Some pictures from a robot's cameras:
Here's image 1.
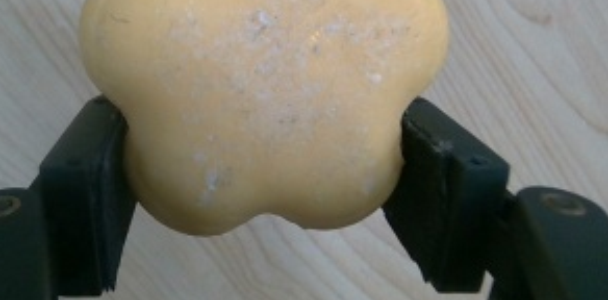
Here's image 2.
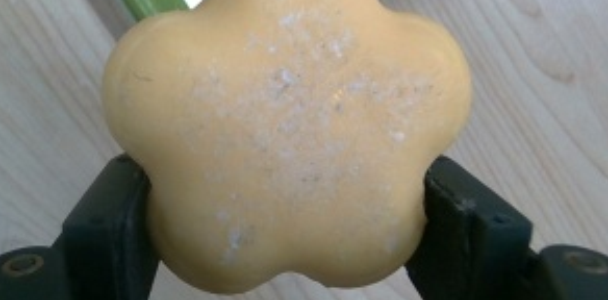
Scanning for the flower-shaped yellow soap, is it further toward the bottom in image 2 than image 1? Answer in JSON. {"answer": "yes"}
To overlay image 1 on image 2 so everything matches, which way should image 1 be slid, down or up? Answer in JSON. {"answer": "down"}
